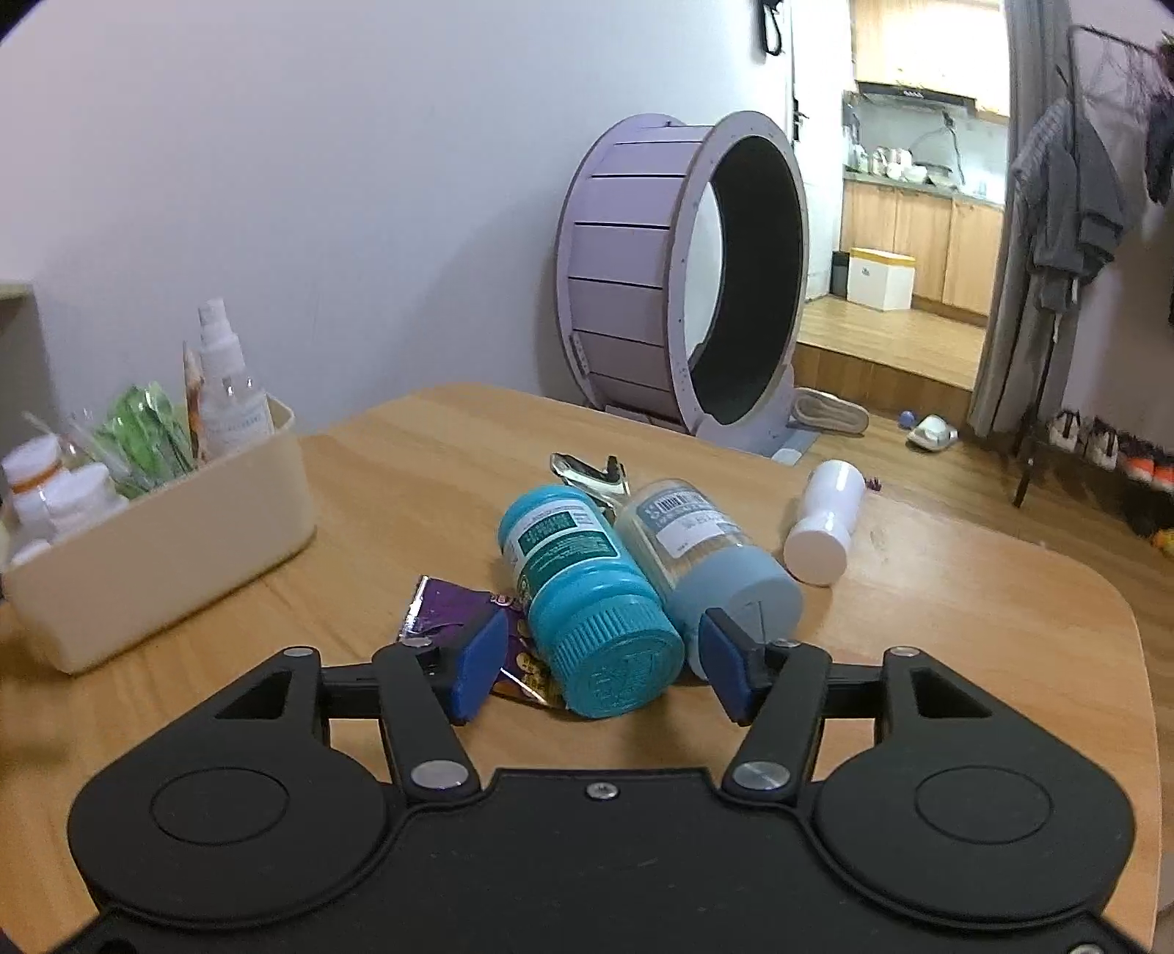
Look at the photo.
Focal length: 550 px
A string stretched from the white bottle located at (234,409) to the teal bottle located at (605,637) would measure 0.203 m.
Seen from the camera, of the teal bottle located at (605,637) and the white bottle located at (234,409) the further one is the white bottle.
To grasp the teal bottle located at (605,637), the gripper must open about 0.043 m.
